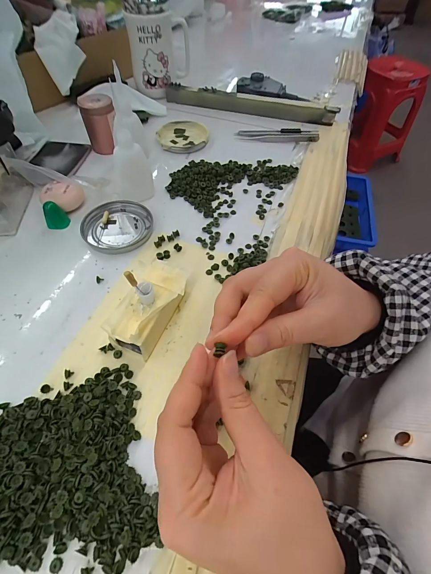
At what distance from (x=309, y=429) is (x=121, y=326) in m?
0.246

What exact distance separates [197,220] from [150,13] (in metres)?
0.360

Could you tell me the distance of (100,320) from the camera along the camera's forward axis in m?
0.267

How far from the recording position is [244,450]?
14.1cm

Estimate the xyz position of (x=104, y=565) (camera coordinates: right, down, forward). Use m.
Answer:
(-0.066, 0.166, 0.170)

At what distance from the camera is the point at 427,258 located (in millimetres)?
321

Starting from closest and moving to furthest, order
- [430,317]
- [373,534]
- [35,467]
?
[373,534] → [35,467] → [430,317]

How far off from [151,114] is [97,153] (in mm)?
126

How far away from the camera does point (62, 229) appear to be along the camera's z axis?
0.337 metres

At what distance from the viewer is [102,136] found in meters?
0.407

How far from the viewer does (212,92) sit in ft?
1.608

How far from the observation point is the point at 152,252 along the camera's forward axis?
314mm

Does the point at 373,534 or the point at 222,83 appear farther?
the point at 222,83

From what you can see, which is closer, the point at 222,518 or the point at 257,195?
the point at 222,518

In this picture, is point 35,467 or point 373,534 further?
point 35,467

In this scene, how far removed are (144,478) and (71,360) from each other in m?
0.112

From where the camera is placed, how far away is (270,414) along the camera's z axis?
0.734 feet

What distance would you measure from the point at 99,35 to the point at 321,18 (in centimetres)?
81.5

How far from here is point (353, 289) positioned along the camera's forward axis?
19.6 centimetres

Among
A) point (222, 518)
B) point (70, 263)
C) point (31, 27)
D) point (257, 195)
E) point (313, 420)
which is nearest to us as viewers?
point (222, 518)

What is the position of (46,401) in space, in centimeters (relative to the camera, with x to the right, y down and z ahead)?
(-13.0, 8.9, 22.1)

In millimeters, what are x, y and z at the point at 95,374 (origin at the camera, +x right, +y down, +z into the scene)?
(-98, 72, 235)

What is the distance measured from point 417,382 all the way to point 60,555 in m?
0.264
